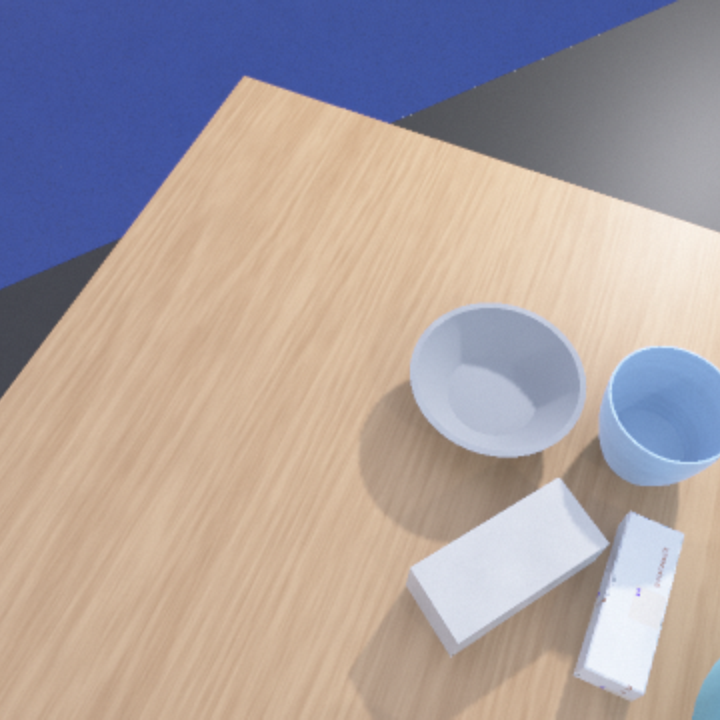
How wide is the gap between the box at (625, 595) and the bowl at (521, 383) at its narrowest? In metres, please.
0.041
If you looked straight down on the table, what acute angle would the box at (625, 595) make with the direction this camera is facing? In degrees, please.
23
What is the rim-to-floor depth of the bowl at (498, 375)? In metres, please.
0.018
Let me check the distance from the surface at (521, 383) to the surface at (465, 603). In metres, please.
0.115
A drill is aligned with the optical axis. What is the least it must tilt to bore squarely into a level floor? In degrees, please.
31
